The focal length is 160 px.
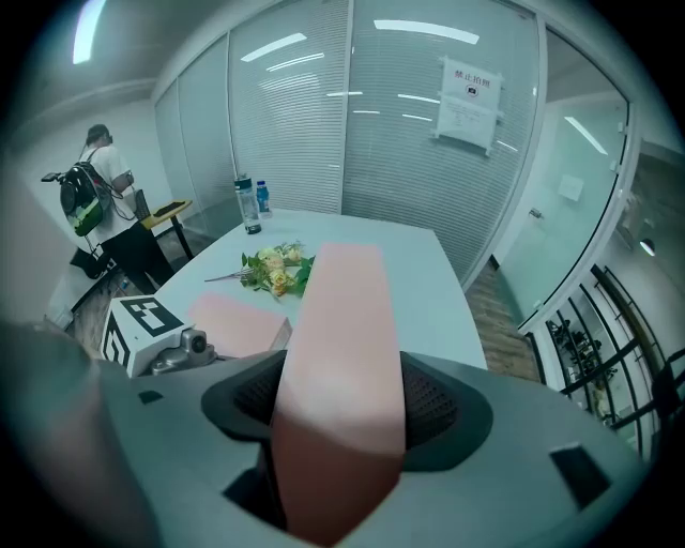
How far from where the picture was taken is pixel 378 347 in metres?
0.08

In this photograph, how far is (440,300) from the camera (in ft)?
1.41

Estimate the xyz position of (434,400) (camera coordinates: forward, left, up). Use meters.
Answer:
(0.050, -0.038, -0.052)

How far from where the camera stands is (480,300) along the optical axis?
4.658ft

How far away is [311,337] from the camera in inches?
3.28

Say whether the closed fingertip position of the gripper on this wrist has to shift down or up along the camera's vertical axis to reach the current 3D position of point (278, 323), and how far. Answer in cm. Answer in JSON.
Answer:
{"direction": "down", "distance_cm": 4.7}

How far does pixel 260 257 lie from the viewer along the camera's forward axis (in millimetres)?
428

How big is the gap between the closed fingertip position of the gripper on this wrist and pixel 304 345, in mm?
33

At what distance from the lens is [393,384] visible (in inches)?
2.66

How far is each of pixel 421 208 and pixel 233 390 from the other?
45.93 inches

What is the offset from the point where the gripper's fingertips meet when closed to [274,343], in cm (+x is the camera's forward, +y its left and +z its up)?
(16.0, 11.3, -7.5)

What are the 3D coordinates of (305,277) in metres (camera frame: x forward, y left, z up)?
(0.376, 0.083, -0.013)

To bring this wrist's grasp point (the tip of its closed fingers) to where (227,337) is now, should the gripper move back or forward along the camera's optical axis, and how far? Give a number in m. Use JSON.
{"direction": "forward", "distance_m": 0.153}

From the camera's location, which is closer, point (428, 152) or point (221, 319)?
point (221, 319)

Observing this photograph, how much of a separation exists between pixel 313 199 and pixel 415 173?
0.75 metres

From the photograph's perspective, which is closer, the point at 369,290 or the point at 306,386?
the point at 306,386

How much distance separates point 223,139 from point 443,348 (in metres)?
2.13

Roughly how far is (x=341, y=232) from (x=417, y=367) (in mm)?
677

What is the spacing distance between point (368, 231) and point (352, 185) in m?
0.51

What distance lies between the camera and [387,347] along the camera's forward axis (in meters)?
0.08

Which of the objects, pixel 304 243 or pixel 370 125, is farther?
pixel 370 125

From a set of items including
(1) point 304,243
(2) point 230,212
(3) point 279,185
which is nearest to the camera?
(1) point 304,243

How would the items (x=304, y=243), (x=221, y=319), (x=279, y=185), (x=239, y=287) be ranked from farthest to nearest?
1. (x=279, y=185)
2. (x=304, y=243)
3. (x=239, y=287)
4. (x=221, y=319)

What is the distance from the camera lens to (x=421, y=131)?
26.59 inches

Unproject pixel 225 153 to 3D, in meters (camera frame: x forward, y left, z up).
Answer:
(1.169, 1.134, 1.168)

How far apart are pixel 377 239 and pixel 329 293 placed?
0.62 metres

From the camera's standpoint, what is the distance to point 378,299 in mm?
104
